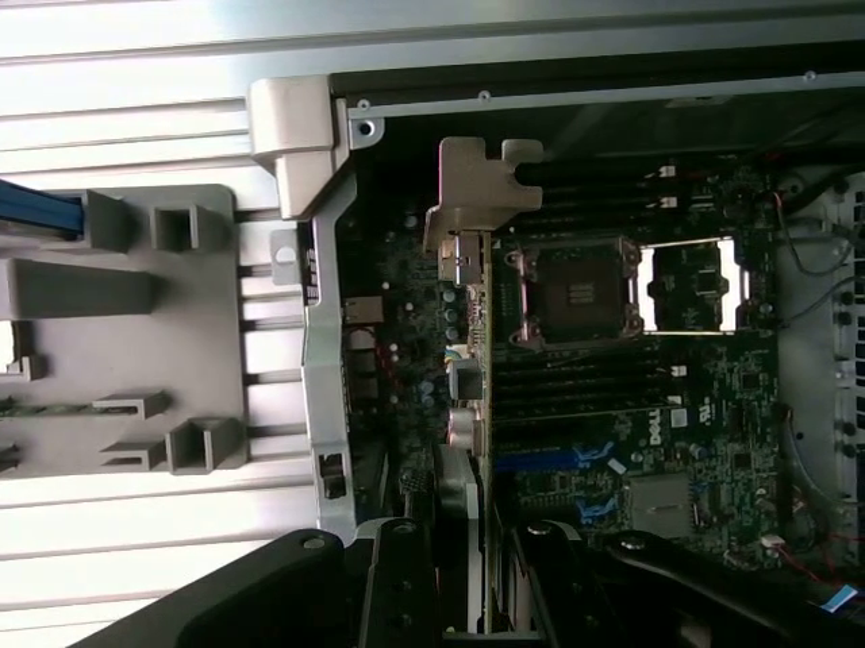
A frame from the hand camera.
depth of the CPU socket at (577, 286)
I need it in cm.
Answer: Looks like 37.2 centimeters.
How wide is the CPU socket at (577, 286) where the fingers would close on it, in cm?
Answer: Around 8.2 centimeters across.
